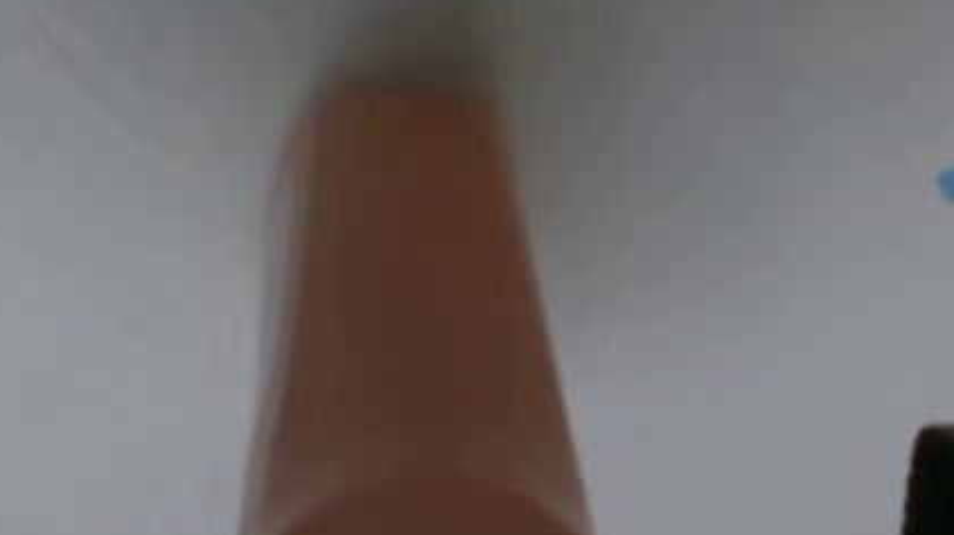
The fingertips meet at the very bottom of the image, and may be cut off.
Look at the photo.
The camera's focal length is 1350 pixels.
Fingers up or down in cam image for the bottle at pixel (402, 357) ... Up
